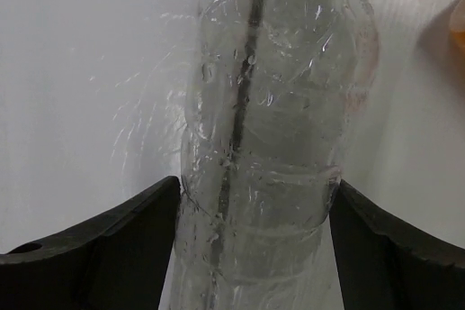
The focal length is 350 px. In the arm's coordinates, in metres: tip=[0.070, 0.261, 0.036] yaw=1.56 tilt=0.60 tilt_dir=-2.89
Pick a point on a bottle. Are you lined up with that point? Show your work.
Bottle: pixel (281, 81)
Going straight down, the gripper lands at: (253, 185)
Gap right in the image ≈ 0.014 m
Gap up in the image ≈ 0.045 m
Image right, in the arm's axes = (cos(yaw), sin(yaw)) = (cos(1.56), sin(1.56)) = (0.011, 1.000)
Image up, in the arm's axes = (-sin(yaw), cos(yaw)) = (-1.000, 0.011)
Move = gap right · image right + gap up · image up = 0.014 · (0.011, 1.000) + 0.045 · (-1.000, 0.011) = (-0.045, 0.014) m
Target = tip + move = (0.070, 0.261) + (-0.045, 0.014) = (0.025, 0.275) m
Distance to move = √((-0.045)² + 0.014²) = 0.047 m
Lined up (within 0.02 m)? 0.047 ≥ 0.02, so no
